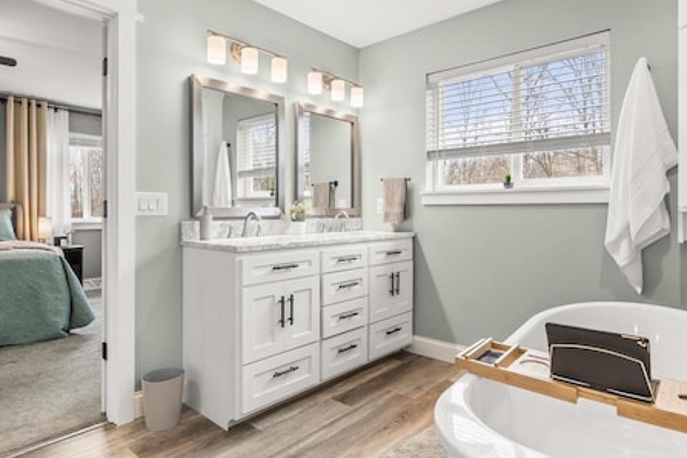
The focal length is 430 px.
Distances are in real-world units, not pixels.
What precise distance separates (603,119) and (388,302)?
1798 millimetres

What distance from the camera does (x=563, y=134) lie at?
8.65 feet

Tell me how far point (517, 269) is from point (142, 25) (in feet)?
8.68

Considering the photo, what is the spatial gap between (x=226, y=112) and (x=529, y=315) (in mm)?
2317

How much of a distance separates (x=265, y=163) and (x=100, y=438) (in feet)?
5.80

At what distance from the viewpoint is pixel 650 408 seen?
1.07m

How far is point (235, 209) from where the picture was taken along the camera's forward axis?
278 cm

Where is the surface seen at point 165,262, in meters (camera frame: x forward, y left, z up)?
(2.49, 0.99, -0.18)

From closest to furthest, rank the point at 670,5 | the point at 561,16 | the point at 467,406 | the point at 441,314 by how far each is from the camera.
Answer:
the point at 467,406 < the point at 670,5 < the point at 561,16 < the point at 441,314

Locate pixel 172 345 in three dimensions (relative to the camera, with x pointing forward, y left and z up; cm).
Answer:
(253, 95, -65)

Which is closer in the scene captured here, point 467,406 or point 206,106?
point 467,406

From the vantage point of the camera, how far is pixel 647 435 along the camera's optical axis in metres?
1.76

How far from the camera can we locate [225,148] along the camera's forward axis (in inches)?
108

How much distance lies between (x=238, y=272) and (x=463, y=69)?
84.0 inches

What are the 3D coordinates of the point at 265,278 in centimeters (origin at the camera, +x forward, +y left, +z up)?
(229, 40, -25)

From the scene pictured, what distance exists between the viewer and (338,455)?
2.02 m

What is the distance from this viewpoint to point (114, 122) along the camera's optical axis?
2266 mm

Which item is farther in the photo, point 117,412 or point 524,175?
point 524,175

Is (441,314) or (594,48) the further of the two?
(441,314)

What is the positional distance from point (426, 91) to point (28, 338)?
3.74 meters

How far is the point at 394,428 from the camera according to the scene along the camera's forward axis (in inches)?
88.8

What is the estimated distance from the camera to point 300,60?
3.19 metres

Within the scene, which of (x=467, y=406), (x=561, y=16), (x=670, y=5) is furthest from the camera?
(x=561, y=16)
